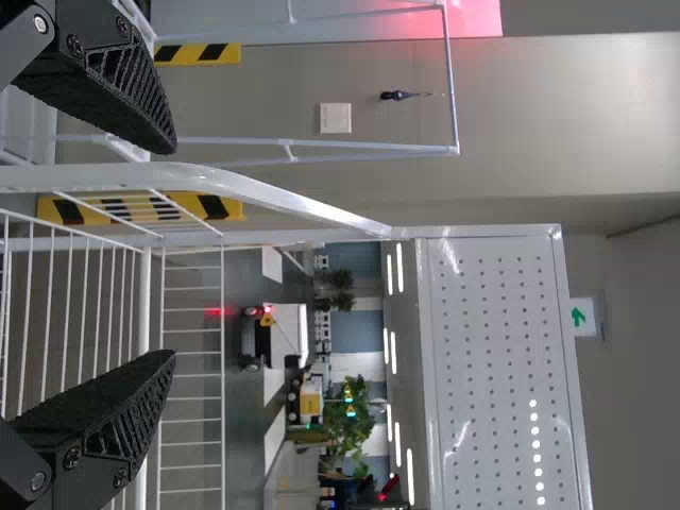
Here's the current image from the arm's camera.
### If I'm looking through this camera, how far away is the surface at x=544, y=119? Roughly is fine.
161 centimetres

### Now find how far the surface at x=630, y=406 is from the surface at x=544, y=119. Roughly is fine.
158 centimetres

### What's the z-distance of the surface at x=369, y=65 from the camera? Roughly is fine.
166 centimetres

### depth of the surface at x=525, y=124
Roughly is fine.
161 centimetres

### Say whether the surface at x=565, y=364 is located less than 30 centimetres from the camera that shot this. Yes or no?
no

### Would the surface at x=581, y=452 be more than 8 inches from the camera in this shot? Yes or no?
yes

